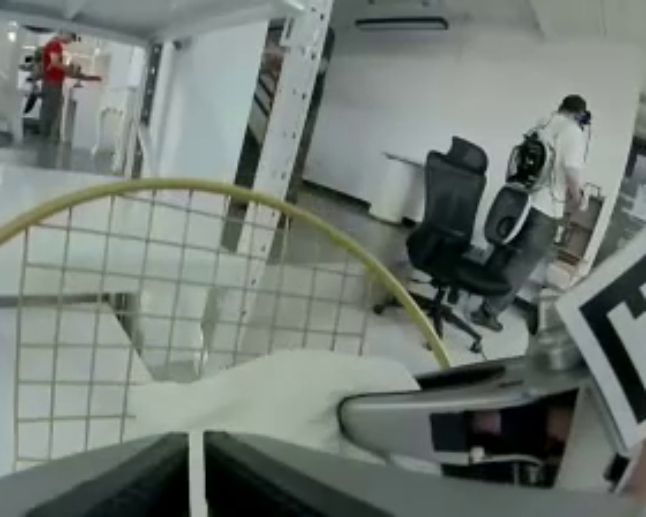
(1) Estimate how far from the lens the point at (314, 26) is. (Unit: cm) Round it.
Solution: 46 centimeters
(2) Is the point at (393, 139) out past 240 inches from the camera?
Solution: No
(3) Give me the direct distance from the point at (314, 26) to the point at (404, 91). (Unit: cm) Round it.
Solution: 467 centimeters
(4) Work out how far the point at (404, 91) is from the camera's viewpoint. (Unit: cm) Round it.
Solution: 460 centimeters
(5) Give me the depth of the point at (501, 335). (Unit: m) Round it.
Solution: 2.67 meters
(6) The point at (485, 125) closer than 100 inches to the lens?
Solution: No
